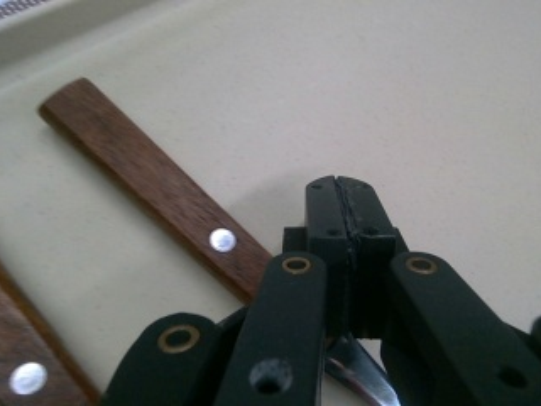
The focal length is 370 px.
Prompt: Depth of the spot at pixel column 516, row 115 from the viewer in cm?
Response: 15.2 cm

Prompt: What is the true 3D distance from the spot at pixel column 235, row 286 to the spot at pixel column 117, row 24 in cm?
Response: 9.4 cm

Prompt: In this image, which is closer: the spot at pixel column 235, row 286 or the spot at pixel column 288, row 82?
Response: the spot at pixel column 235, row 286

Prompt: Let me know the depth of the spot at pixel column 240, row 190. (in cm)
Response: 11.4 cm

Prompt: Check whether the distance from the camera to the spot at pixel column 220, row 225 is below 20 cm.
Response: yes

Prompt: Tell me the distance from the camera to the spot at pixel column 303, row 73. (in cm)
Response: 13.5 cm

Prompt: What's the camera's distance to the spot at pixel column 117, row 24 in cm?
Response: 12.4 cm

